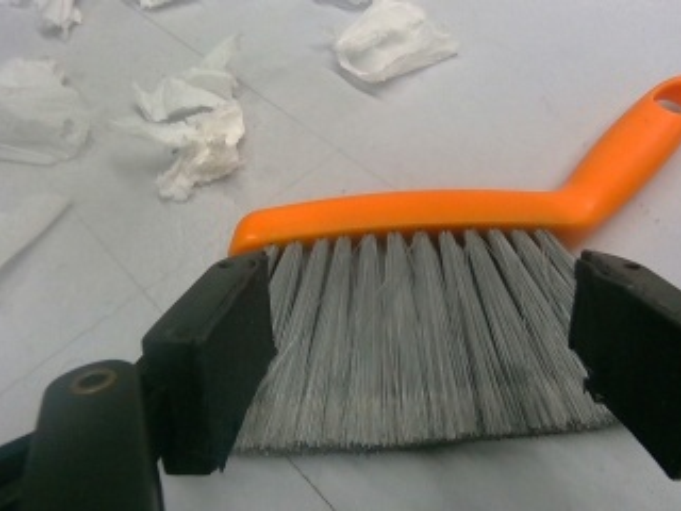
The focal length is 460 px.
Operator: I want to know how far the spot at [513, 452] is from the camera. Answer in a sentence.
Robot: The spot at [513, 452] sits about 12.0 centimetres away.
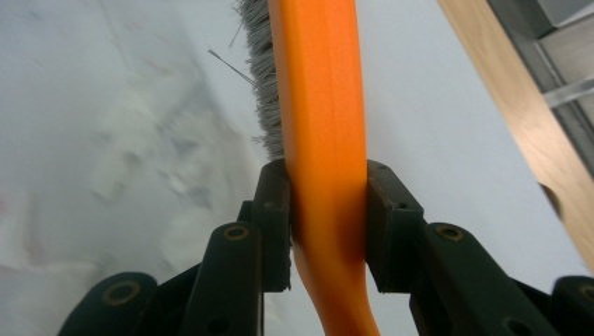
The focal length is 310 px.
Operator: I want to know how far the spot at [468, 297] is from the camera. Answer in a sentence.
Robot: The spot at [468, 297] sits about 5.2 centimetres away.
